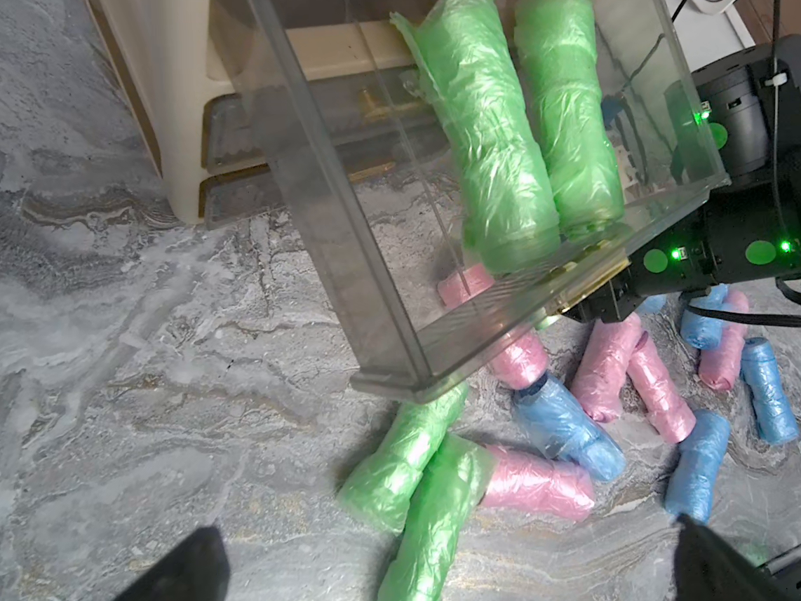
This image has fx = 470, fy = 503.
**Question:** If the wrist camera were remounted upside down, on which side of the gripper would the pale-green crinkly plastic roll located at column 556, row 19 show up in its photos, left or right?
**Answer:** left

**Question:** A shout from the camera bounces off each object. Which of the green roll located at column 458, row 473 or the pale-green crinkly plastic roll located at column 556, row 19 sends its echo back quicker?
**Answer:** the pale-green crinkly plastic roll

